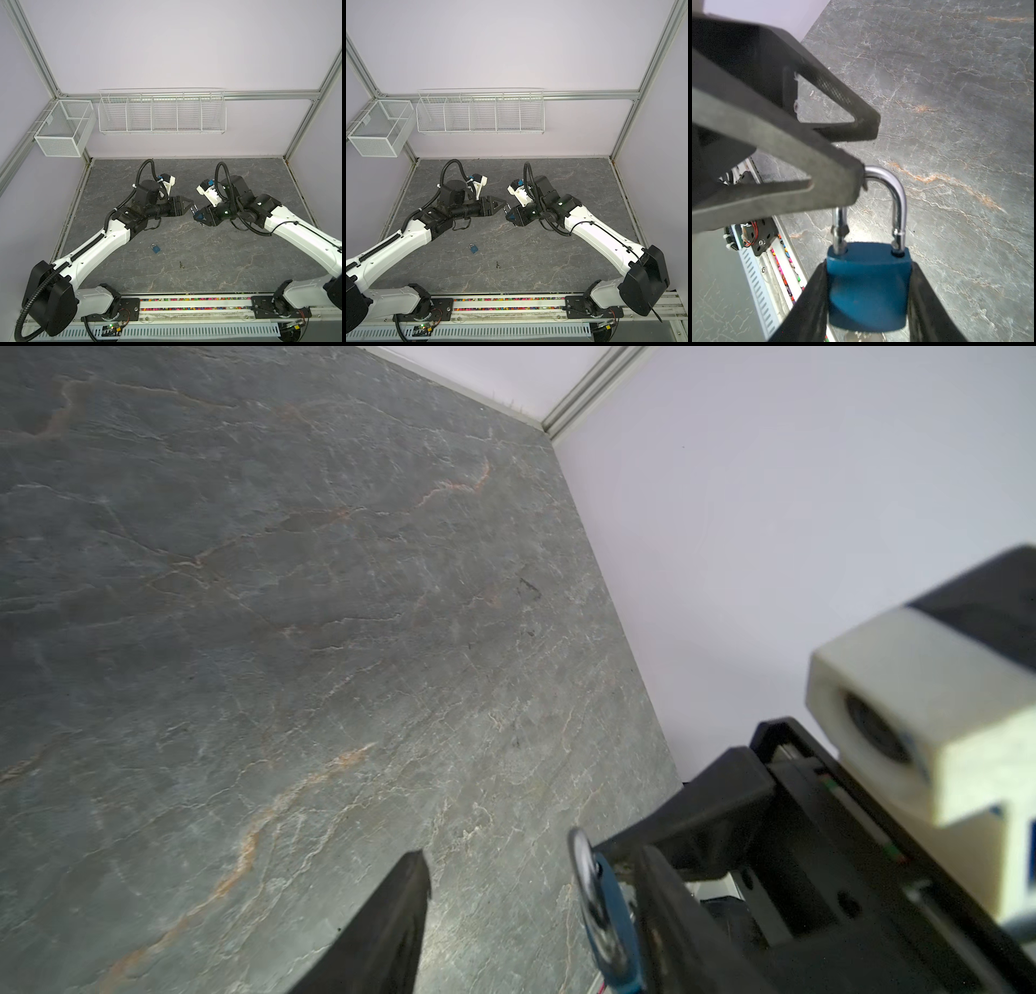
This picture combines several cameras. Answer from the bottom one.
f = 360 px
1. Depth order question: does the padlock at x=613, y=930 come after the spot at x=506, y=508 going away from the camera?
No
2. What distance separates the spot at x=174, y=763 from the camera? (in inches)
8.4 in
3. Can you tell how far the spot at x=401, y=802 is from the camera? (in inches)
11.8 in
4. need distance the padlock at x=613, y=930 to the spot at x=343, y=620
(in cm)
29.0 cm
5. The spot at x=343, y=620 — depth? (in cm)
31.1 cm
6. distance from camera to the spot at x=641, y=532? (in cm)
66.1 cm
